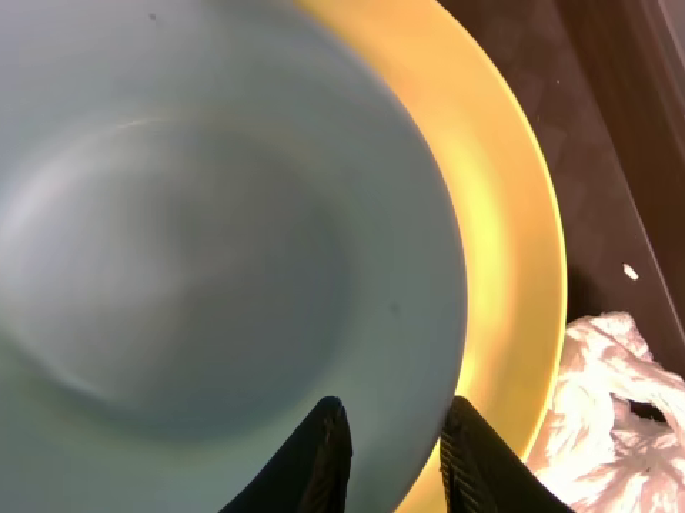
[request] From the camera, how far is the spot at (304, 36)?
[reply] ~10.5 centimetres.
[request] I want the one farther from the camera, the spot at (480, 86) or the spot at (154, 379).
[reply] The spot at (154, 379).
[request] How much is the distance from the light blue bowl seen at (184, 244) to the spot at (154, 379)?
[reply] ~4.0 centimetres.
